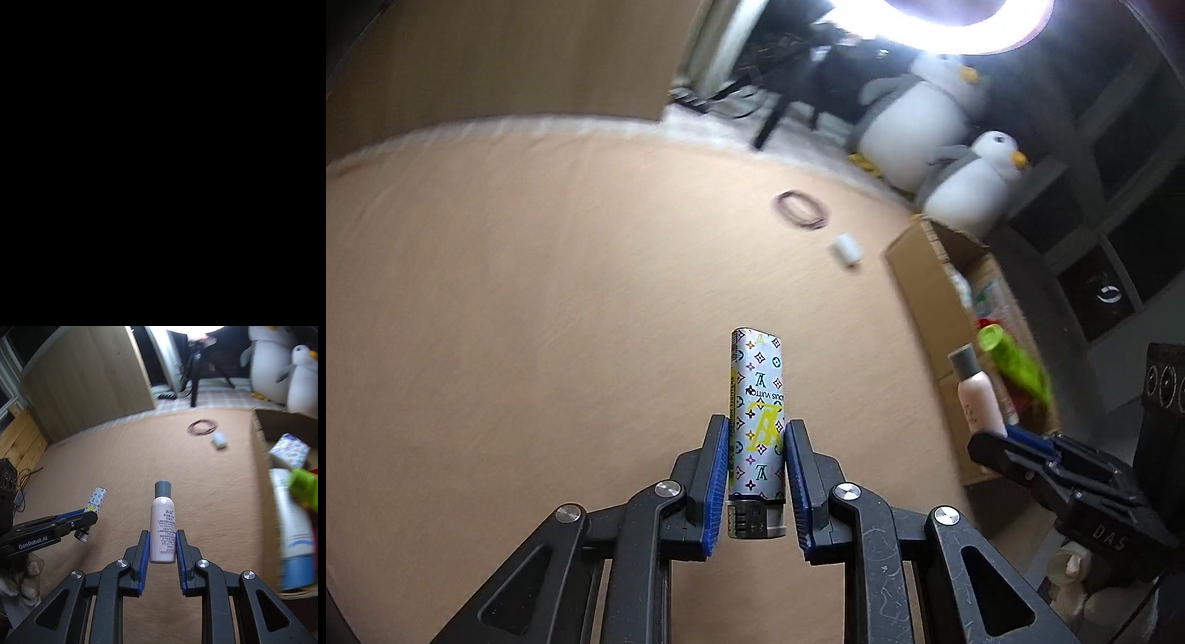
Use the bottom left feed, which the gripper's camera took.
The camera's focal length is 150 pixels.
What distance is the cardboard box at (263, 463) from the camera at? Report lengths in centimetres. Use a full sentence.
From the lens, the cardboard box at (263, 463) is about 15.0 centimetres away.

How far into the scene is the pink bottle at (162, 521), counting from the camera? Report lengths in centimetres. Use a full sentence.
The estimated depth of the pink bottle at (162, 521) from the camera is 11.3 centimetres.

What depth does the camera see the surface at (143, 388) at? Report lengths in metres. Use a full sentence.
The surface at (143, 388) is at a depth of 0.365 metres.

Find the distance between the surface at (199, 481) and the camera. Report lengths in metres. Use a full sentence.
In camera coordinates, the surface at (199, 481) has a depth of 0.220 metres.

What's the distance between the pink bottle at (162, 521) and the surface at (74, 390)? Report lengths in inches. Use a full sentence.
The segment joining the pink bottle at (162, 521) and the surface at (74, 390) has a length of 21.6 inches.

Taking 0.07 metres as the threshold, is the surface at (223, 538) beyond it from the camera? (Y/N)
Y.

